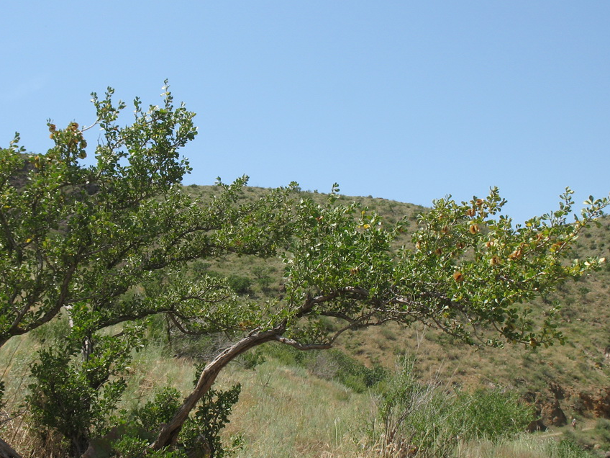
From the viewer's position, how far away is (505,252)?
361 cm

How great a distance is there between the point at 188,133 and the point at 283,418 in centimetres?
463

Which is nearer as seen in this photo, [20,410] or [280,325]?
[280,325]

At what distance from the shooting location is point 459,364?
28.7 metres

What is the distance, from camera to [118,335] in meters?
3.77

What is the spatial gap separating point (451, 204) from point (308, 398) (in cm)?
787

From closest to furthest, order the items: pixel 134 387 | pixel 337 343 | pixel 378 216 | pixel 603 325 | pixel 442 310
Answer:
pixel 442 310 → pixel 378 216 → pixel 134 387 → pixel 337 343 → pixel 603 325

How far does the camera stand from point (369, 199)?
49602 millimetres

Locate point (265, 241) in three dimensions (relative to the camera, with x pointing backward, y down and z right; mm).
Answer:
(-4574, 113, -349)

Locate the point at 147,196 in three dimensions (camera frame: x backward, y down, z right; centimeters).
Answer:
(-453, -28, -140)

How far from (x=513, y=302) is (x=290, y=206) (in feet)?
6.73

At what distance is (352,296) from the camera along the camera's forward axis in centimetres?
379

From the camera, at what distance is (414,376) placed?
8.46 metres

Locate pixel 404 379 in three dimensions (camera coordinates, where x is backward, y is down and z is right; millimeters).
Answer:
(-7719, 2204, 1447)

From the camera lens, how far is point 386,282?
140 inches

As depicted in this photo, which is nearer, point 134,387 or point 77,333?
point 77,333

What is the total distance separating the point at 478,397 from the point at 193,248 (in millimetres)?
10230

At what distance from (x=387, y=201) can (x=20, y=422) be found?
4834 cm

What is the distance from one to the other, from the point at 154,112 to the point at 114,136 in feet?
1.36

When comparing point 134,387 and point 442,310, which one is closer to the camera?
point 442,310

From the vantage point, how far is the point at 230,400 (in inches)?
164

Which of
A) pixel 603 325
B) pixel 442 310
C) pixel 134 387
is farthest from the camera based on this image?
pixel 603 325

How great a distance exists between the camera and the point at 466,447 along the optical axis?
7667 mm
